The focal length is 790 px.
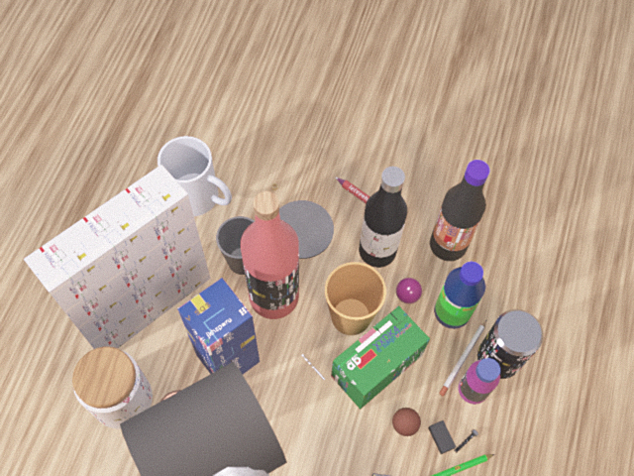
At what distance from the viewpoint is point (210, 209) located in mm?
1262

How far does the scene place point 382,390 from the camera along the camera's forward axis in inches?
44.97

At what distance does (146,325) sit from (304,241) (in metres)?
0.27

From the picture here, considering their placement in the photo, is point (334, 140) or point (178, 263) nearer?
point (178, 263)

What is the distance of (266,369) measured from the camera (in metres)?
1.15

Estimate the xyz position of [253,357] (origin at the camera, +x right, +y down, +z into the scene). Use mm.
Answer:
(-90, 168, 1115)

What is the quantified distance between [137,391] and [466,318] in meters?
0.47

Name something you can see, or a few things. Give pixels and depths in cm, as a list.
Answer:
- can [512, 341]: 104.9 cm
- bottle [460, 213]: 109.8 cm

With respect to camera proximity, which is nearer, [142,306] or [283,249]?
[283,249]

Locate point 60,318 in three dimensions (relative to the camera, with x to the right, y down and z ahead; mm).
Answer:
(-381, 120, 1179)

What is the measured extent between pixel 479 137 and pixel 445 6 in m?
0.28

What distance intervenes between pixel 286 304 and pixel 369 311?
0.13m

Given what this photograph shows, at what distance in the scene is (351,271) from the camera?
1.12 metres

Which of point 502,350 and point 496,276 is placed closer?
point 502,350

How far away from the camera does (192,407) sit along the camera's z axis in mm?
683

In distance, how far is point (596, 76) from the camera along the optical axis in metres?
1.39

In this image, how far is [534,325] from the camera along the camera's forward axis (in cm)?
105.9

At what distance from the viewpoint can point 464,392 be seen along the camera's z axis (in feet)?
3.67
